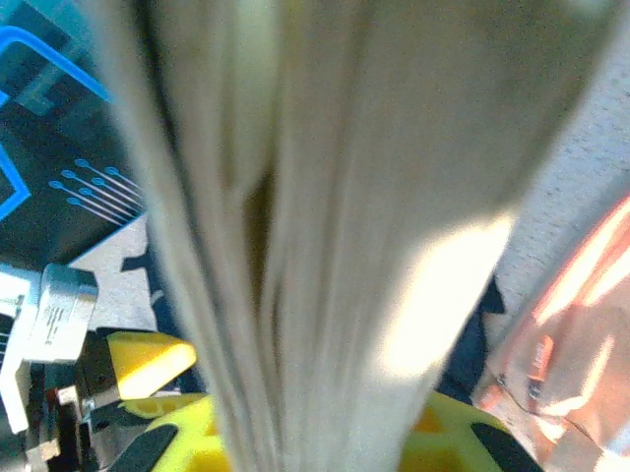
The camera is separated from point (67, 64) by 47.4 centimeters.
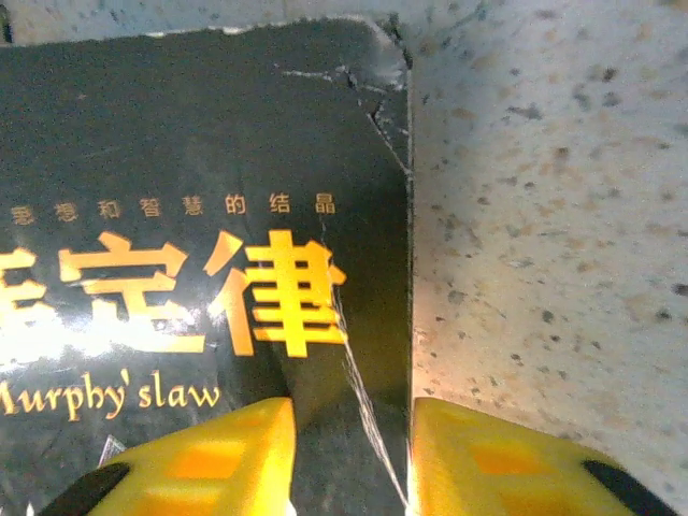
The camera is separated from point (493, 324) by 8.6 centimeters.
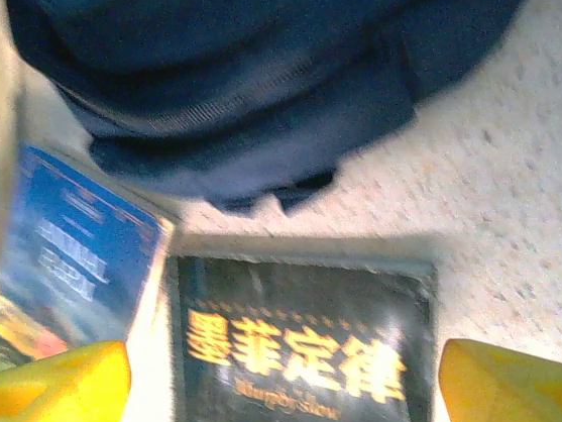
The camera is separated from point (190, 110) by 14.8 centimeters.
